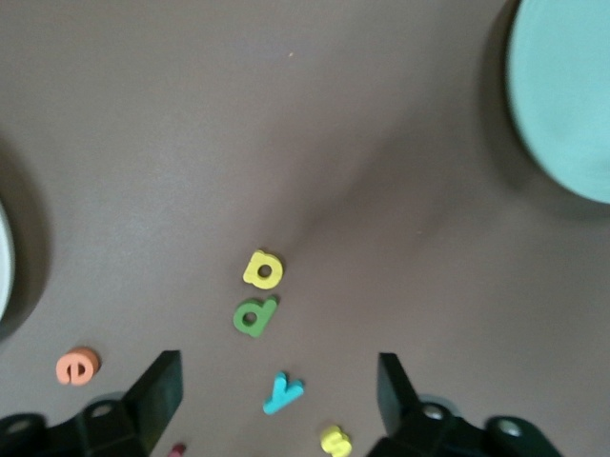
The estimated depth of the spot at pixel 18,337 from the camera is 26 cm.
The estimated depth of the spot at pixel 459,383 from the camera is 30 cm.
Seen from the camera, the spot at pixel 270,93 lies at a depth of 25 cm.
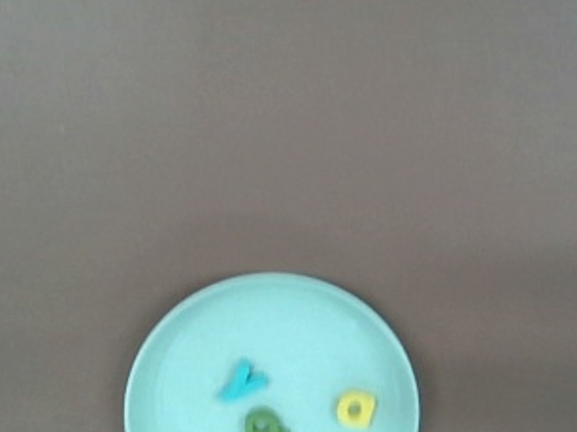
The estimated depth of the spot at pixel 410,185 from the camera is 48 cm.
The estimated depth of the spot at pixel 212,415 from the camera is 51 cm.
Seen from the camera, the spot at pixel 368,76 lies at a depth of 47 cm.
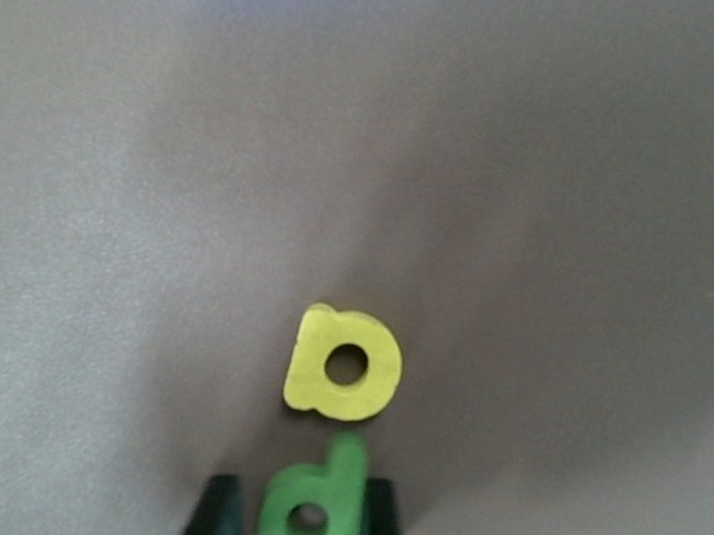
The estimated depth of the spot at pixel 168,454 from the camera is 15 cm.
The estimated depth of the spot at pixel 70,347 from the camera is 15 cm.
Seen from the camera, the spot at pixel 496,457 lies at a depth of 16 cm.
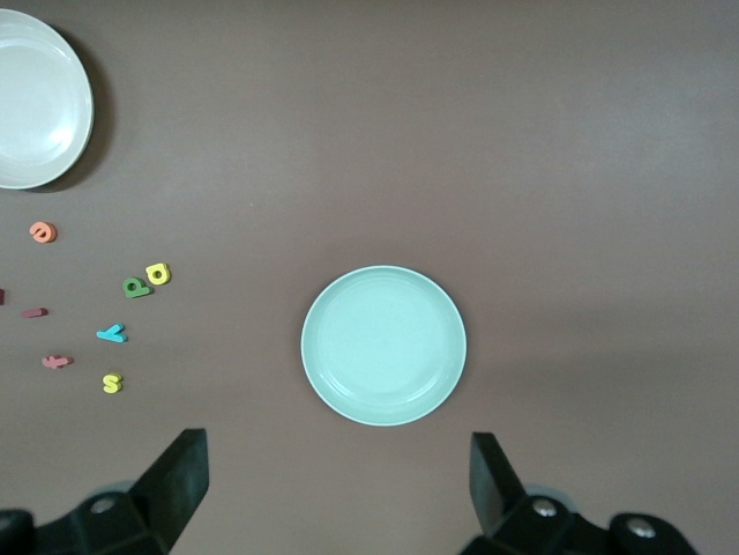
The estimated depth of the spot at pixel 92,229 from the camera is 56 cm.
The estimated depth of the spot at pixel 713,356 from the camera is 54 cm.
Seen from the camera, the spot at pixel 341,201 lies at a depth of 54 cm.
